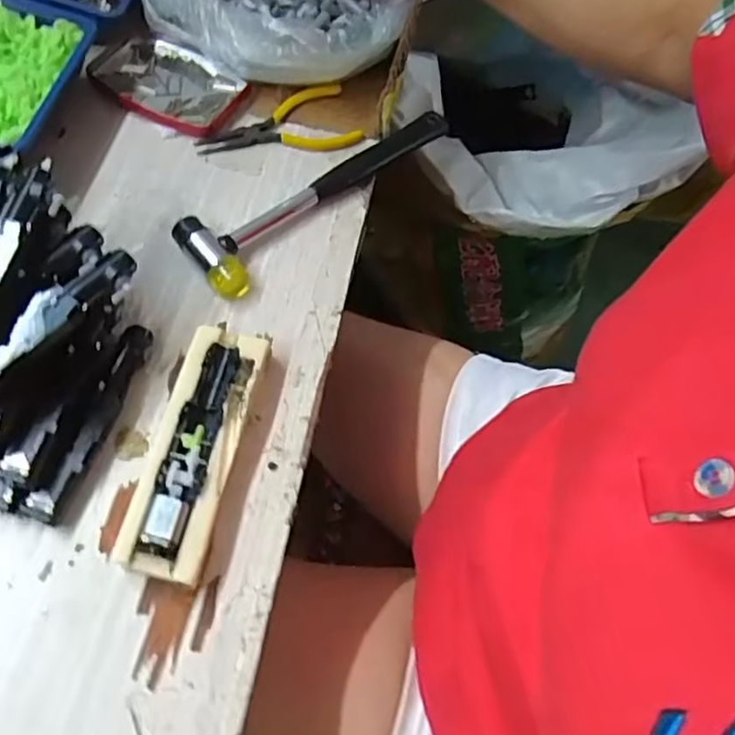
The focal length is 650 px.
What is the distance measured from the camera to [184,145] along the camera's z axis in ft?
1.54

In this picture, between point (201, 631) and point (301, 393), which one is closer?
point (201, 631)

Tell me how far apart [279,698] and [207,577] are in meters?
0.15

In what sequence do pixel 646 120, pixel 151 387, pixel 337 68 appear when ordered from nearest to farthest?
pixel 151 387 → pixel 337 68 → pixel 646 120

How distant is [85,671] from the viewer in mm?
328

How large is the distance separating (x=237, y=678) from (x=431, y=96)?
53.3cm

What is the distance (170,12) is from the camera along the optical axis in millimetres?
476

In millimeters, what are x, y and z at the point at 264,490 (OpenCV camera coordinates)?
(-60, 67, 375)

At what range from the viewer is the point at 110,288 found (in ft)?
1.09

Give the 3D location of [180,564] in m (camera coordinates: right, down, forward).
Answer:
(-0.095, 0.097, 0.333)

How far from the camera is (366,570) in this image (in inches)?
20.46

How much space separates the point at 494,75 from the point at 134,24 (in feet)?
1.88

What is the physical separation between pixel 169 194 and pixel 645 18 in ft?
1.10

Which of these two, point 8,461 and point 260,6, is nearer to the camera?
point 8,461

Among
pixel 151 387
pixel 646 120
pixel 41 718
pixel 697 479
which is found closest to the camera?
pixel 697 479

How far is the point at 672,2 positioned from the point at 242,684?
450mm

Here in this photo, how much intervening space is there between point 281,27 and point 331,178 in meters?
0.12

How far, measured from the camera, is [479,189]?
62.8 cm

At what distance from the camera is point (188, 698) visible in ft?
1.08

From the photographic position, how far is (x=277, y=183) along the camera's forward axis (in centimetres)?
46.4

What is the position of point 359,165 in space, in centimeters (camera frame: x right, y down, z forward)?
(-0.6, -15.3, 47.5)

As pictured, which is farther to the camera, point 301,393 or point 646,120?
point 646,120

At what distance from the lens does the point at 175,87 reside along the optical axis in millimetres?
492
